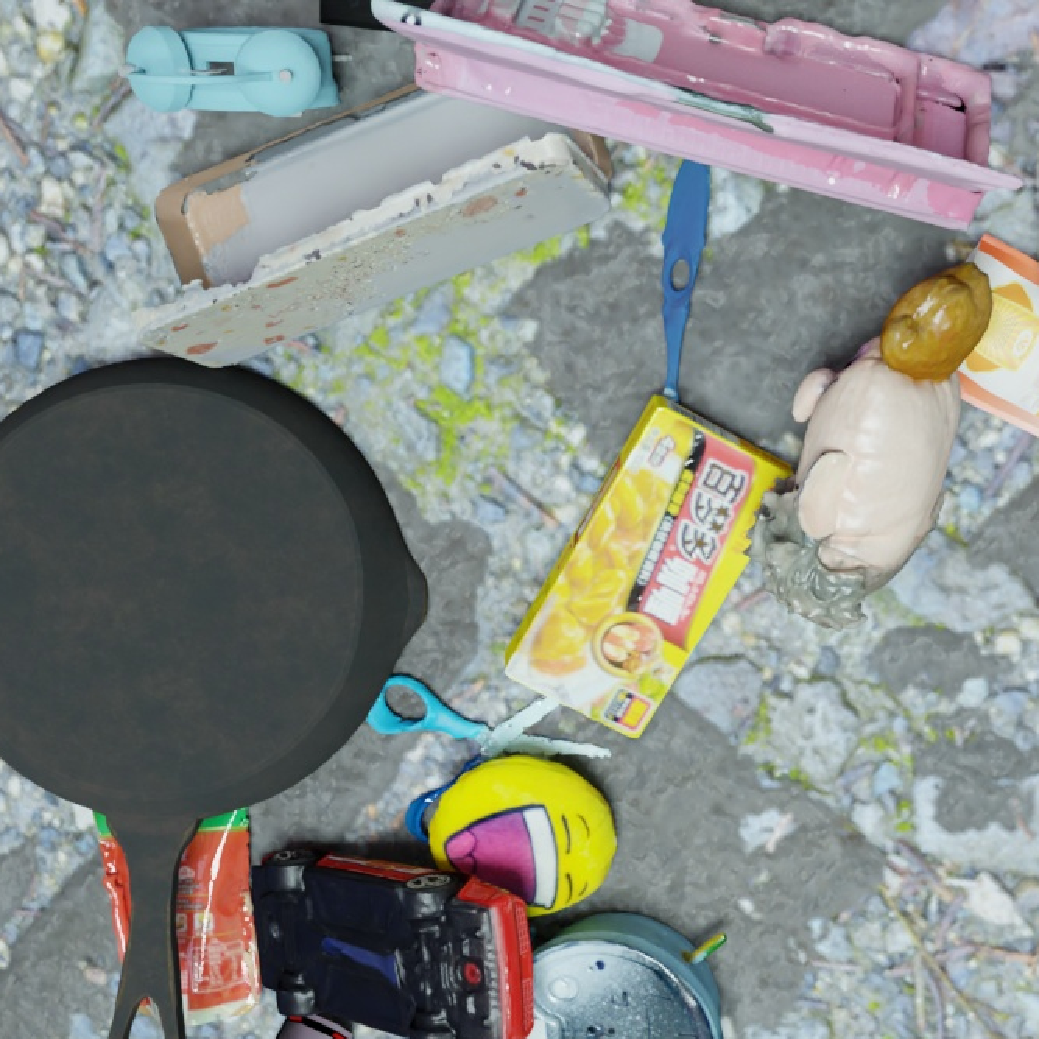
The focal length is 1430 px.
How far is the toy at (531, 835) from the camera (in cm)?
71.0
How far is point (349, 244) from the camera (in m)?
0.607
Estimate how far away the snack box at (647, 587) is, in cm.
67.6
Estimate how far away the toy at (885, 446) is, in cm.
59.9
